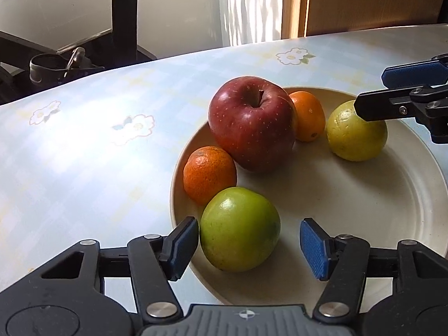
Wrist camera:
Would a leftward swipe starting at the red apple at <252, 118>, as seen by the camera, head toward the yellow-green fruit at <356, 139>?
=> no
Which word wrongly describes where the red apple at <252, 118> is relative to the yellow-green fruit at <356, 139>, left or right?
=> right
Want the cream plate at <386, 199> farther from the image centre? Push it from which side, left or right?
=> left
